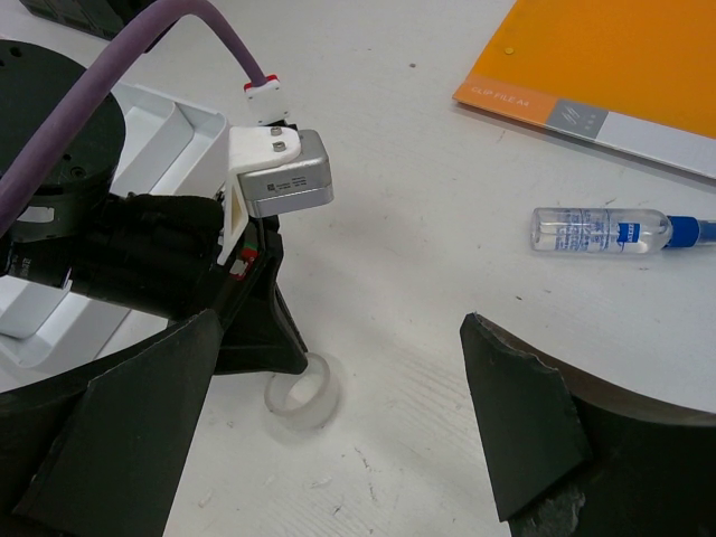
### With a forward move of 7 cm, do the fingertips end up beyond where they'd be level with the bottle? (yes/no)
No

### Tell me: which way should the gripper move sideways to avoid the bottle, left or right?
Left

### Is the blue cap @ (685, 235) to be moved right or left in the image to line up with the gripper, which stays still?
Left

